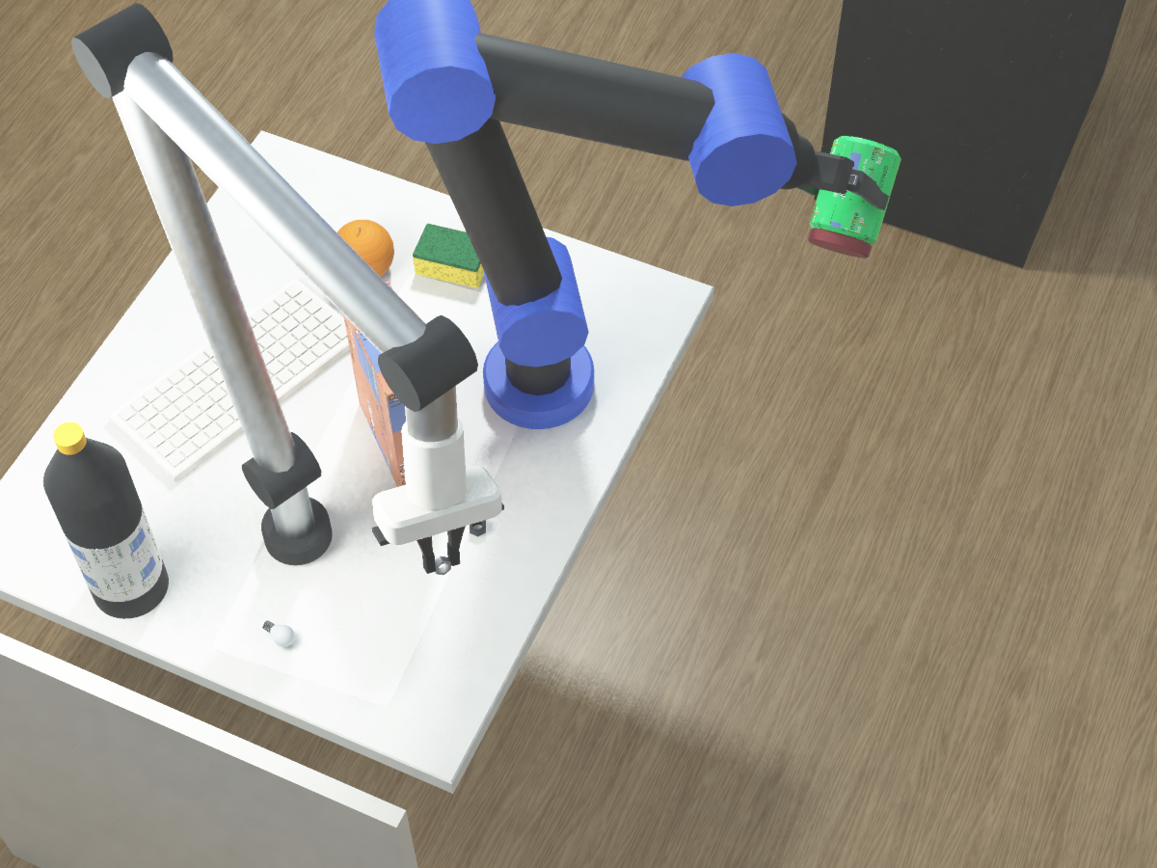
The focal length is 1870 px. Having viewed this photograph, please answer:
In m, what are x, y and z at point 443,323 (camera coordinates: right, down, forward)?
(-0.118, -0.097, 1.644)

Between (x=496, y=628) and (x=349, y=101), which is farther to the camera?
(x=349, y=101)

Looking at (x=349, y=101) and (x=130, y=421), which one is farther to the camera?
(x=349, y=101)

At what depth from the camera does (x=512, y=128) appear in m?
3.433

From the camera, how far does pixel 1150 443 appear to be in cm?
303.4

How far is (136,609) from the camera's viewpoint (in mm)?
2126

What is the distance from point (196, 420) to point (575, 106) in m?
0.706

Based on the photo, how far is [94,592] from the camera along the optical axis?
2108 millimetres

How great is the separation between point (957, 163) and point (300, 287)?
4.087 ft

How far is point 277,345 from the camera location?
233.5cm

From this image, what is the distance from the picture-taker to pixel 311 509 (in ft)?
7.041

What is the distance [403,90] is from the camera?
1.785 metres

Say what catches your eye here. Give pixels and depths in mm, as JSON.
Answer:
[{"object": "bottle", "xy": [104, 524], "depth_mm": 1976}, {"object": "bulb", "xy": [280, 633], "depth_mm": 2099}]

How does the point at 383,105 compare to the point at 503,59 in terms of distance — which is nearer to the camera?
the point at 503,59

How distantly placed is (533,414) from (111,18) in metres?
0.781

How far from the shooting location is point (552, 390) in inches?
89.19

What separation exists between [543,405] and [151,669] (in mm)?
906

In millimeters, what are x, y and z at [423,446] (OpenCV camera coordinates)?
(-139, 11, 1678)
